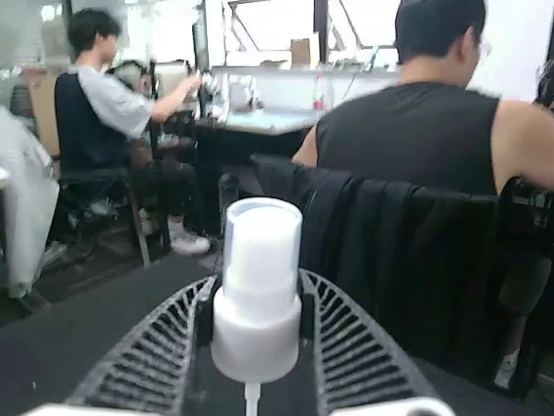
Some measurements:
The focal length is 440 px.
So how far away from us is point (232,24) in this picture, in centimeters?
277.3 cm.

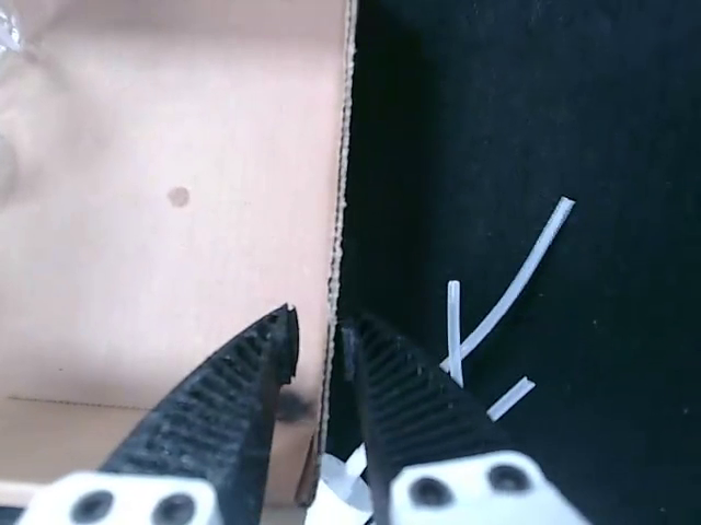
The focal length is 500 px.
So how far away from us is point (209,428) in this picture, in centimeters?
9.0 cm.

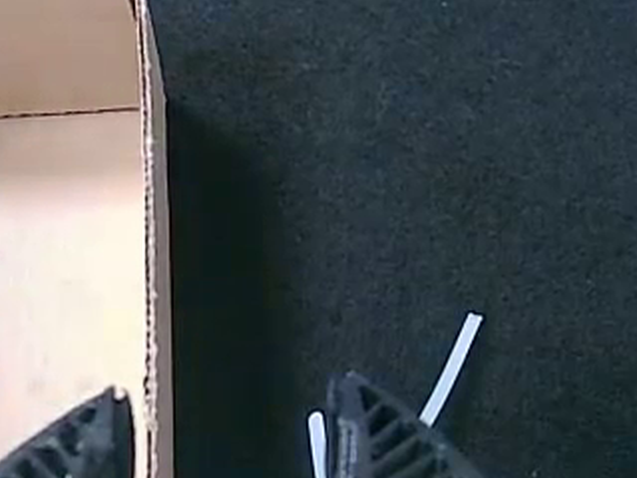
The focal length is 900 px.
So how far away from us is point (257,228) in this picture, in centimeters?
22.5 cm.

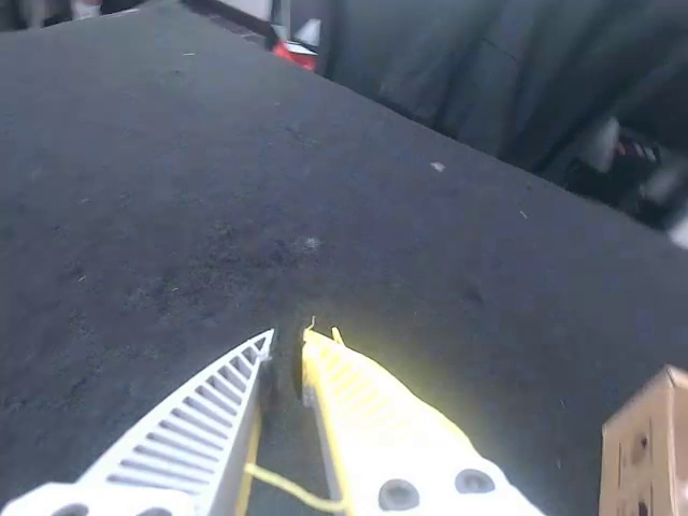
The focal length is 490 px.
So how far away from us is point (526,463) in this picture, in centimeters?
21.5 cm.

